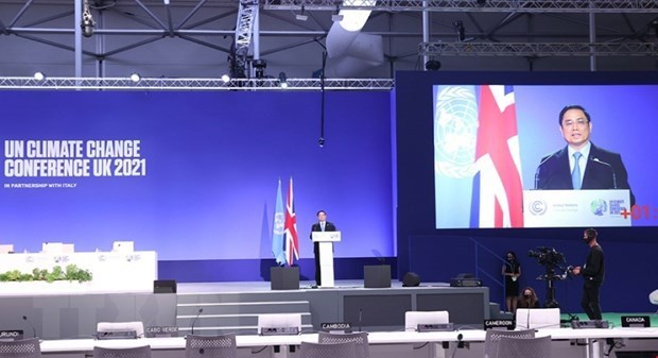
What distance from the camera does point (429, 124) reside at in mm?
15773

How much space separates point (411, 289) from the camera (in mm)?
13031

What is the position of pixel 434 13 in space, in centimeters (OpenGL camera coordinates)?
(273, 429, -2241)

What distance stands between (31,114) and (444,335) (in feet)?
35.8

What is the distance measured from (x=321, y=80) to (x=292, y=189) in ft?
7.07

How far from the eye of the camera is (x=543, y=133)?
1577 cm

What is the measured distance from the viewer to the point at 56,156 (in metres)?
15.9

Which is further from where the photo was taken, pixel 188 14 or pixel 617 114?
pixel 188 14

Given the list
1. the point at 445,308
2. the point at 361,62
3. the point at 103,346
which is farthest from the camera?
the point at 361,62

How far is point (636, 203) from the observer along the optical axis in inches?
622

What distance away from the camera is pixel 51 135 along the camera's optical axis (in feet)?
52.4

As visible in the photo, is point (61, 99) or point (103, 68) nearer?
point (61, 99)

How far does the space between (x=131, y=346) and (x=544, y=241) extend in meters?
10.2

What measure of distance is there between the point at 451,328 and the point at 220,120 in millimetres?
9259

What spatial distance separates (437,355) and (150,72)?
51.8 ft

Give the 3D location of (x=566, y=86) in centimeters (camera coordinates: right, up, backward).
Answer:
(440, 171, -1606)

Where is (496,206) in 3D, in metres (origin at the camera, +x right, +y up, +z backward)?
(3.01, -0.50, -15.59)

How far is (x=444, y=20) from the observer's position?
22.6 m

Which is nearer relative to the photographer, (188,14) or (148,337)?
(148,337)

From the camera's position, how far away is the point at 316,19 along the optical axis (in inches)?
872

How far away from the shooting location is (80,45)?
1688 centimetres

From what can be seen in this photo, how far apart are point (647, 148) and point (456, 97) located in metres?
3.64

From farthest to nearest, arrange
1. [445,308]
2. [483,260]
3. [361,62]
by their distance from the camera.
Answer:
1. [361,62]
2. [483,260]
3. [445,308]
